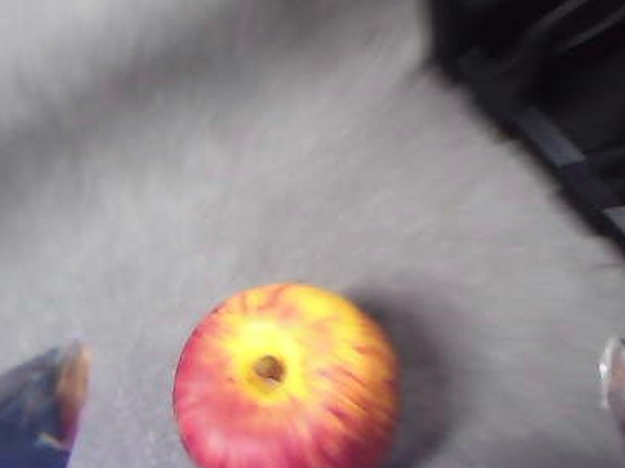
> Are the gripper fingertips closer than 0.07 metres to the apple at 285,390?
No.
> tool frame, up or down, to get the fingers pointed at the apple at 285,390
Down.
